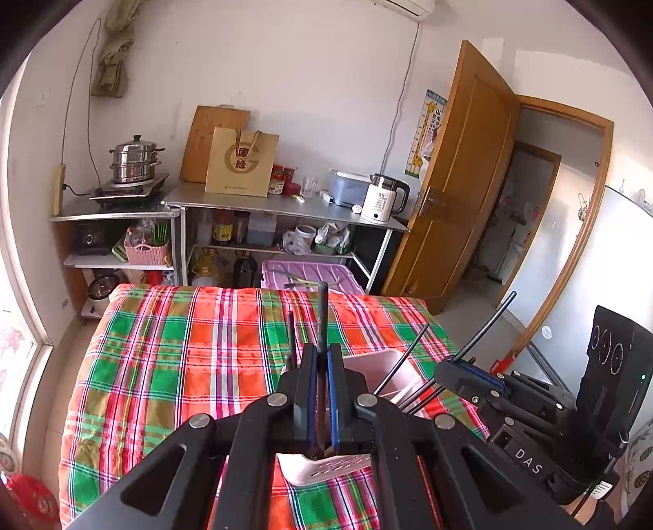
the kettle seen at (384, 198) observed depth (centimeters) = 113.9
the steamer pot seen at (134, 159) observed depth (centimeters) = 78.3
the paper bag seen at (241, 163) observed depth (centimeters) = 102.6
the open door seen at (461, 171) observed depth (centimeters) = 120.3
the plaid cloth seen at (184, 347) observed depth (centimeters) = 36.5
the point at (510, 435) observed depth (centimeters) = 9.0
